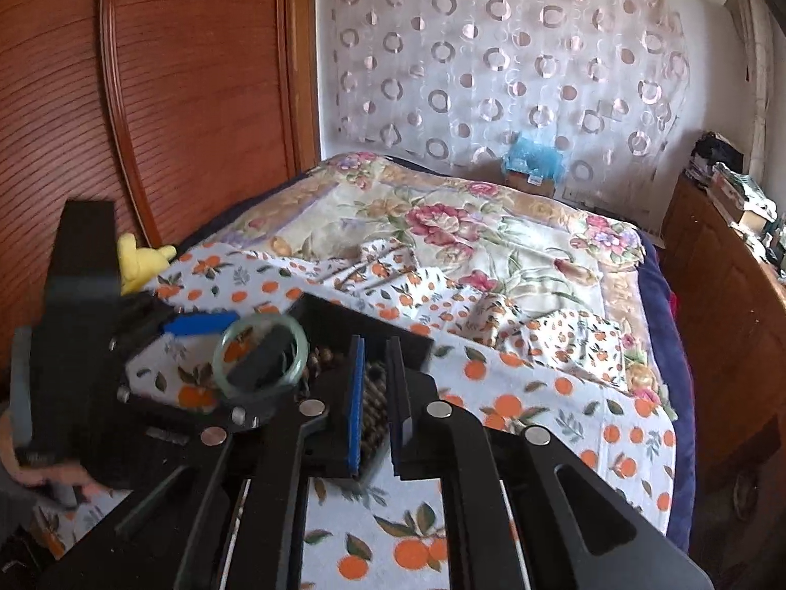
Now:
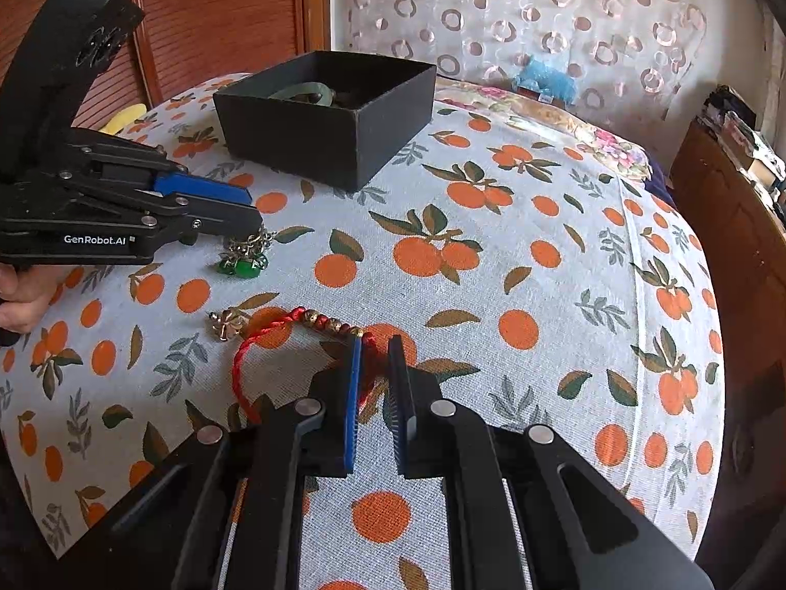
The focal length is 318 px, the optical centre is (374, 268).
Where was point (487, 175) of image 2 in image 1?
hidden
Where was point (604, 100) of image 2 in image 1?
[593, 171]
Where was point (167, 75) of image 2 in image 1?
[156, 190]
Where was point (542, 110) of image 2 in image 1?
[534, 205]
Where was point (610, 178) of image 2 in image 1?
[596, 405]
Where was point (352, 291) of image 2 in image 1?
[366, 582]
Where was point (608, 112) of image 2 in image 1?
[598, 182]
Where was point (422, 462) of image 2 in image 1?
on the gripper
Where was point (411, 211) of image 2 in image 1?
[407, 513]
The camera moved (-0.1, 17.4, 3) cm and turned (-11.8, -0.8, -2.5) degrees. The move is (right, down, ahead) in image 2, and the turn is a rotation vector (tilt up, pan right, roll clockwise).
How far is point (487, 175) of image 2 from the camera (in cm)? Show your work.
Same point in image 1: hidden, so can't triangulate
Depth by eye ≈ 21.2 cm
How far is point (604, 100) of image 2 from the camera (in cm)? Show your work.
Same point in image 1: (593, 171)
Lens distortion: too large to triangulate
Depth by eye ≈ 129.9 cm
